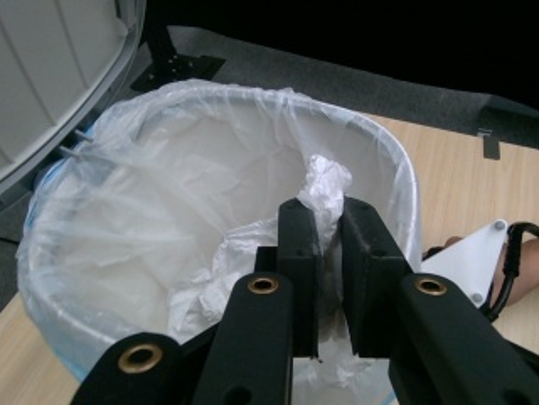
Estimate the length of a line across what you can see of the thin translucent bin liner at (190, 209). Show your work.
Real span ≈ 22.4 cm
Edges: (19, 266), (396, 142)
Span in the image = √((396 - 19)² + (266 - 142)²) = 397 px
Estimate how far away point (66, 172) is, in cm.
22.0
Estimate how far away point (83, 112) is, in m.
0.227
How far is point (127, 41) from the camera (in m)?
0.241
